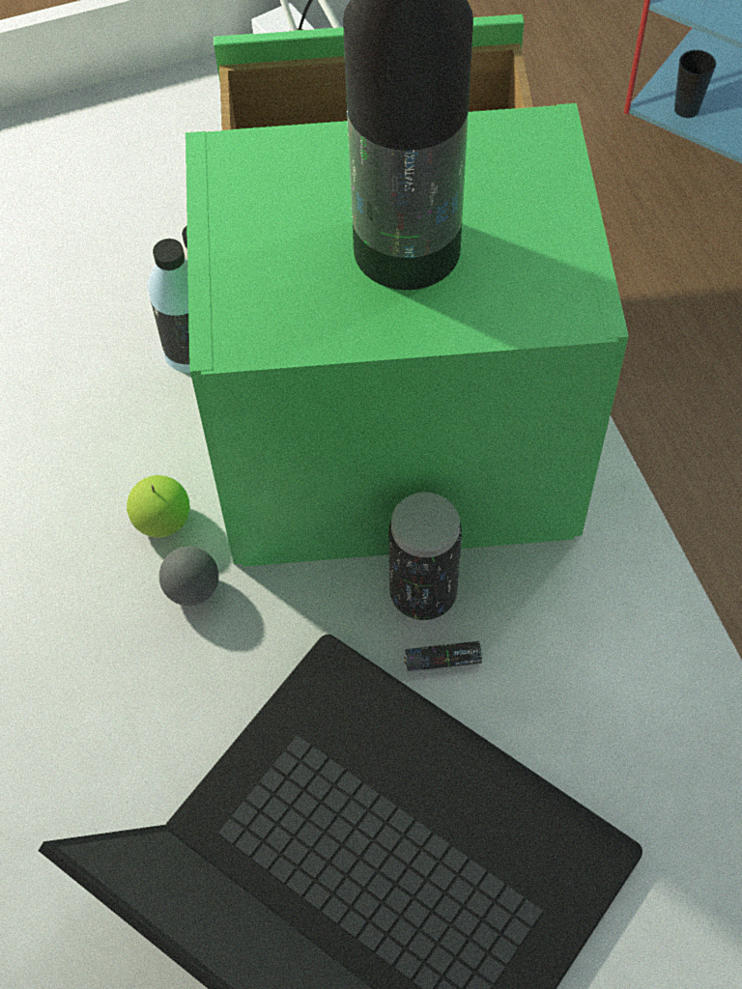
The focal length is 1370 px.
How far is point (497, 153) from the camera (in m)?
1.177
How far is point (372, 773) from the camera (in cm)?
122.0
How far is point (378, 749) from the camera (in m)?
1.231
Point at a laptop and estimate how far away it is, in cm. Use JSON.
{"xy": [361, 851], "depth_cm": 118.4}
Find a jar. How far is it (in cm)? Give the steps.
Location: (424, 555)
Opposite edges: (389, 555), (459, 555)
Span in the image = 459 - 389 = 70 px
Physical span: about 6.2 cm
Depth = focal length * physical span / span in the image = 1370 * 6.2 / 70 = 121.3 cm
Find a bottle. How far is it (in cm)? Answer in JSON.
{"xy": [171, 301], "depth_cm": 136.1}
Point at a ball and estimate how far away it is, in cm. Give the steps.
Location: (188, 576)
Opposite edges: (167, 555), (209, 597)
Span in the image = sqrt((209 - 167)^2 + (597 - 555)^2) = 59 px
Physical span: about 5.5 cm
Depth = focal length * physical span / span in the image = 1370 * 5.5 / 59 = 127.7 cm
